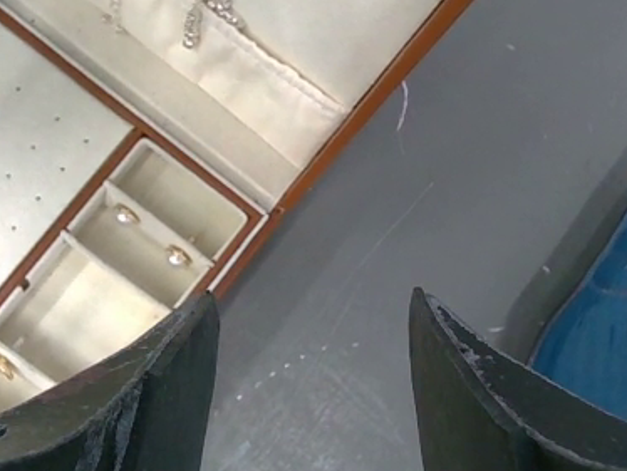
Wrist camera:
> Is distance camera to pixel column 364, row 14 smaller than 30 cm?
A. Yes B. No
A
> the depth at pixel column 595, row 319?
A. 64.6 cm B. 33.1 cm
B
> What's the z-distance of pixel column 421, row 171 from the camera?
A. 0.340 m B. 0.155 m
A
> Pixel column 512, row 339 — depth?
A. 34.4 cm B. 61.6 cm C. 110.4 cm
A
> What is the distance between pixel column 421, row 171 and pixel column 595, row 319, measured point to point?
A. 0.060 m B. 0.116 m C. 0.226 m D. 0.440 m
B
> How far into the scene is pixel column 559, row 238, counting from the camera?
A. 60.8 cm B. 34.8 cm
B
